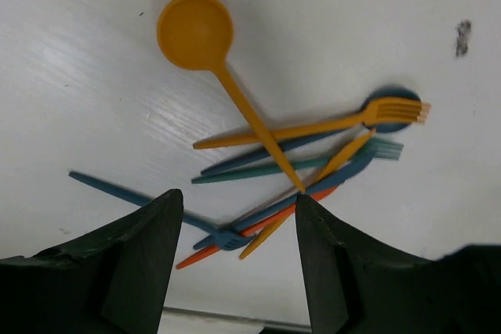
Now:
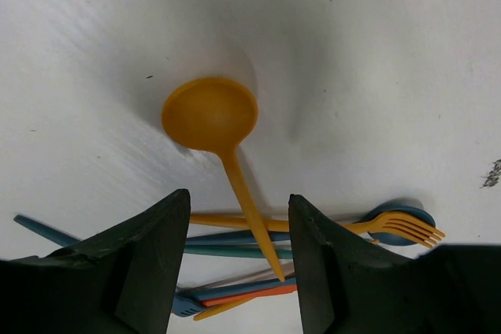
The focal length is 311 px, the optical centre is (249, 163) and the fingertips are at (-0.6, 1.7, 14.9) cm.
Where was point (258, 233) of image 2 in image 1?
[271, 147]
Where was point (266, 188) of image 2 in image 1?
[262, 98]
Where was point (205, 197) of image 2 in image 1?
[217, 117]
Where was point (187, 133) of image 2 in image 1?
[183, 56]
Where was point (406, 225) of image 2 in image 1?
[396, 108]
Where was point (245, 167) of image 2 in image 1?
[238, 81]
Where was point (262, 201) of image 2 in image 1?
[263, 113]
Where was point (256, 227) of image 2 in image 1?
[267, 141]
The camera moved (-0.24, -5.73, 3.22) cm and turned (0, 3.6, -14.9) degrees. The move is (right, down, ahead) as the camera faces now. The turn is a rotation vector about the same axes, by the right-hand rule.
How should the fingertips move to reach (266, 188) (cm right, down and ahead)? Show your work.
Same point in image 1: (262, 98)
Lens distortion: small
Corrected for the turn = (262, 98) rotated by (0, -3.6, 14.9) degrees = (259, 101)
Disparity in y = 101 - 188 = -87 px
Pixels from centre = 101 - 163 = -62 px
Depth = (focal length * move down - pixels from centre * move ahead) / disparity = (311 * (-5.73) - (-62) * 3.22) / (-87) = (-1782.03 - (-199.64)) / (-87) = -1582.39 / (-87) = 18.2 cm
Right of the camera = (x - centre x) * depth / focal length = (266 - 249) * 18.2 / 311 = 1.0 cm
Down from the camera = (y - centre y) * depth / focal length = (188 - 163) * 18.2 / 311 = 1.5 cm
Offset = (right, down, depth) - fingertips = (1.0, 1.5, 18.2) - (-0.6, 1.7, 14.9) = (1.6, -0.2, 3.3) cm
Between the fingers? no
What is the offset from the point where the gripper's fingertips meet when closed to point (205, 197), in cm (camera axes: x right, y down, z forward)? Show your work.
Same point in image 1: (217, 117)
Lens distortion: small
Corrected for the turn = (217, 117) rotated by (0, -3.6, 14.9) degrees = (210, 107)
Disparity in y = 107 - 197 = -90 px
Pixels from centre = 107 - 163 = -56 px
Depth = (focal length * move down - pixels from centre * move ahead) / disparity = (311 * (-5.73) - (-56) * 3.22) / (-90) = (-1782.03 - (-180.32)) / (-90) = -1601.71 / (-90) = 17.8 cm
Right of the camera = (x - centre x) * depth / focal length = (205 - 249) * 17.8 / 311 = -2.5 cm
Down from the camera = (y - centre y) * depth / focal length = (197 - 163) * 17.8 / 311 = 1.9 cm
Offset = (right, down, depth) - fingertips = (-2.5, 1.9, 17.8) - (-0.6, 1.7, 14.9) = (-1.9, 0.2, 2.9) cm
Between the fingers? no
